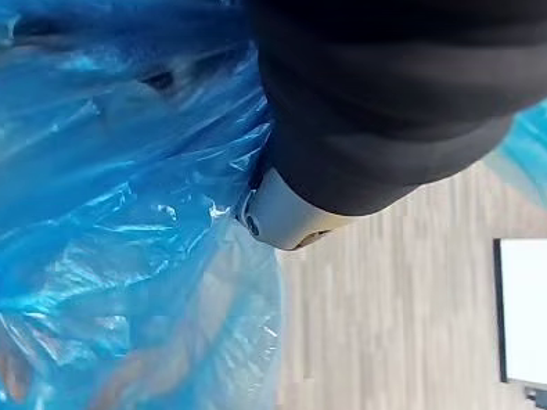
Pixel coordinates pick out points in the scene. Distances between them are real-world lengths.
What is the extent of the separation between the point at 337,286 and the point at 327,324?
10.4 cm

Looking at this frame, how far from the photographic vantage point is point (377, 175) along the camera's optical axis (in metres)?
0.094

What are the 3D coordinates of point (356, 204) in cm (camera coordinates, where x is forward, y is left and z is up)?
(10.8, -2.0, 0.0)

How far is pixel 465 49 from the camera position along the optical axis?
0.213 feet

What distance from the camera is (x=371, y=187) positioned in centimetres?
9.8

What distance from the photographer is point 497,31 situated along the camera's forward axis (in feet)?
0.203

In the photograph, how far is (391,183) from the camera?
0.097m

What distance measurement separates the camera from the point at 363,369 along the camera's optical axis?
4.093 ft

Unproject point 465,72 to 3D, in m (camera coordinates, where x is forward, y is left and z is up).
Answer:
(0.067, -0.030, 0.021)

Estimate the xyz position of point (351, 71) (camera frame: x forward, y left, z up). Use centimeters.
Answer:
(7.1, -1.3, 2.3)

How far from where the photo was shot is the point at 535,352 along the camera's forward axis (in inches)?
84.53

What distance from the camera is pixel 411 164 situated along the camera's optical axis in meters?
0.091

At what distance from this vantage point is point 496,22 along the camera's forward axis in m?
0.060
